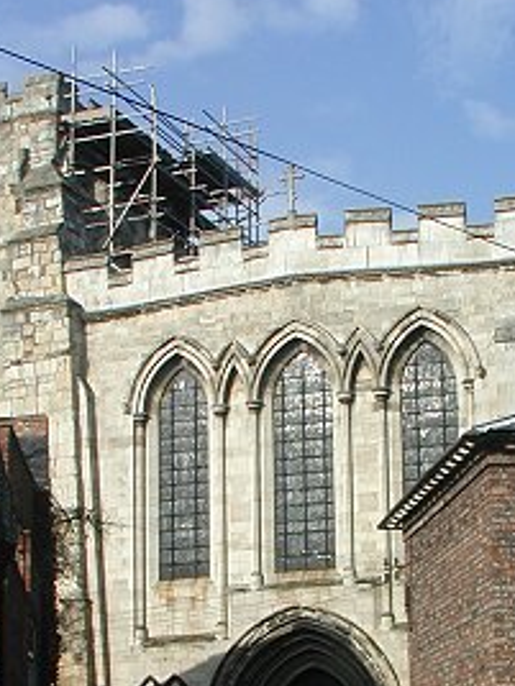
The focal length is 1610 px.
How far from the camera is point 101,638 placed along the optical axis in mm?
30208

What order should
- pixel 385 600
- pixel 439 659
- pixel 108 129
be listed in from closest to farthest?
1. pixel 439 659
2. pixel 385 600
3. pixel 108 129

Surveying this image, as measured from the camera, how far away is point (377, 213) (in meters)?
30.4

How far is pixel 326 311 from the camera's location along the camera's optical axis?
99.0 ft

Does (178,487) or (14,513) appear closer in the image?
(14,513)

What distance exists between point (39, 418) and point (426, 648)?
34.2ft

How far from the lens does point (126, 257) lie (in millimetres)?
33515

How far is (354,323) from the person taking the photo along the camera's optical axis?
29923 millimetres

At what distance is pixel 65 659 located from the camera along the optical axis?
2984cm

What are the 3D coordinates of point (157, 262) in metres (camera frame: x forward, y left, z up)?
(31.82, 1.95, 1.56)

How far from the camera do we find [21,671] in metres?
16.4

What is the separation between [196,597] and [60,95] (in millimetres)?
12829

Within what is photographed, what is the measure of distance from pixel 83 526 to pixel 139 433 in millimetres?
2118

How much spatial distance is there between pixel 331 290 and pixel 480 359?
313 centimetres

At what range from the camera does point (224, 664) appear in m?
29.0

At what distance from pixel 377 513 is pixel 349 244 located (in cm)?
506

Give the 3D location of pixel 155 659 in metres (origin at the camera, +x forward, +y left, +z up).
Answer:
(29.75, 1.92, -5.90)

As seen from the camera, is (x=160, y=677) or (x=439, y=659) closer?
(x=439, y=659)

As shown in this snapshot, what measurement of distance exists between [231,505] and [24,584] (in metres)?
12.9

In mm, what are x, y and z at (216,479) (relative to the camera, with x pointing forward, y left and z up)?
(30087, 765, -2552)

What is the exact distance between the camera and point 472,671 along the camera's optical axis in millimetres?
20437

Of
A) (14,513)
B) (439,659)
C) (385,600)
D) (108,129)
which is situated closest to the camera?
(14,513)

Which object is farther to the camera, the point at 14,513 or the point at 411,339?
the point at 411,339
